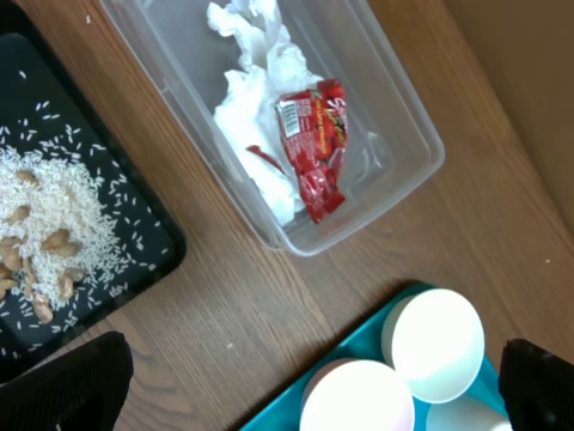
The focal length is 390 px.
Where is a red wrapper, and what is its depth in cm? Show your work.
Location: (315, 143)
Endpoints: (309, 89), (323, 218)
Size in pixels = sqrt((323 - 309)**2 + (218 - 89)**2) = 130 px
Actual size ~ 12.6 cm
Depth = focal length * actual size / size in pixels = 390 * 12.6 / 130 = 37.8 cm
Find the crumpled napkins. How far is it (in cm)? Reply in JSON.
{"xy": [256, 97], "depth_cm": 37.2}
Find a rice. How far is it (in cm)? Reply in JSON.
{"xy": [53, 222], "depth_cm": 33.2}
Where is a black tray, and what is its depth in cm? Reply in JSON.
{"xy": [160, 244], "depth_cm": 37.2}
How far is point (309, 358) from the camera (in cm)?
41.6
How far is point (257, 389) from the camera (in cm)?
39.4
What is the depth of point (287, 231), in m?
0.414
